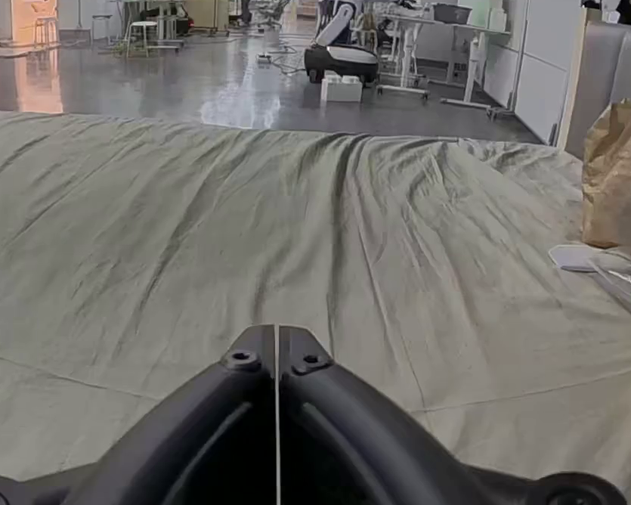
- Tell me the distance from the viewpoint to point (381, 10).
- 358.4 centimetres
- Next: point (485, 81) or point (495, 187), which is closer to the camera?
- Point (495, 187)
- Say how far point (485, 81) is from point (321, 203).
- 393.9 centimetres
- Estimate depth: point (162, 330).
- 41.1 centimetres
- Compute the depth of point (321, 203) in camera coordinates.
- 67.8 centimetres
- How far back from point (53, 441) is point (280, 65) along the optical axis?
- 419.9 centimetres
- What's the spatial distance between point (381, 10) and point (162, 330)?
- 401.8 centimetres
